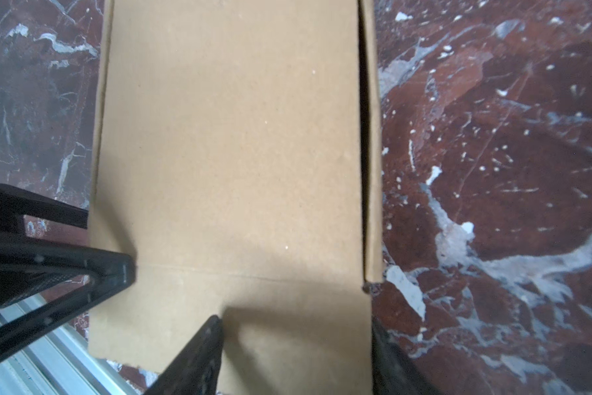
### Sideways and up-down adjustment to point the claw at the cardboard at pixel (225, 195) in inches?
Left: 1.0 in, then up: 1.8 in

### How far forward is the cardboard at pixel (225, 195), measured from the fingertips along where the gripper points in inches?
1.1 in

